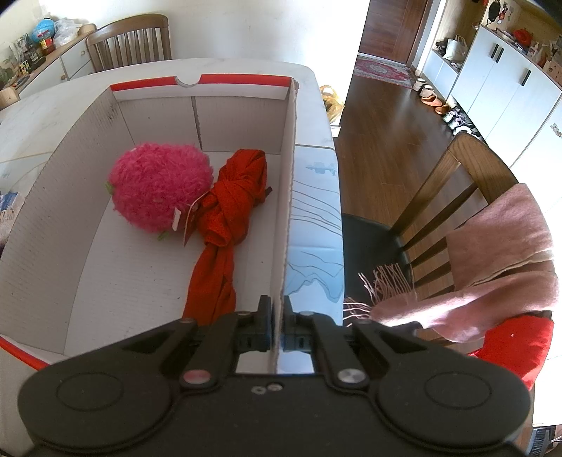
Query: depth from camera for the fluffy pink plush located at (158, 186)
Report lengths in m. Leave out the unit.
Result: 0.181
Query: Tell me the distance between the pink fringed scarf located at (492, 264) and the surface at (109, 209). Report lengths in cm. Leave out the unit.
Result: 55.1
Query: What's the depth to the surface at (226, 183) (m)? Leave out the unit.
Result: 0.221
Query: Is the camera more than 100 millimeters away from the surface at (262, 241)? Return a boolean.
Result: true
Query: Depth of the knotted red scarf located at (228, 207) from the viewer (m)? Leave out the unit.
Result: 0.212
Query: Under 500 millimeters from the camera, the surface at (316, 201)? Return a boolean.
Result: true
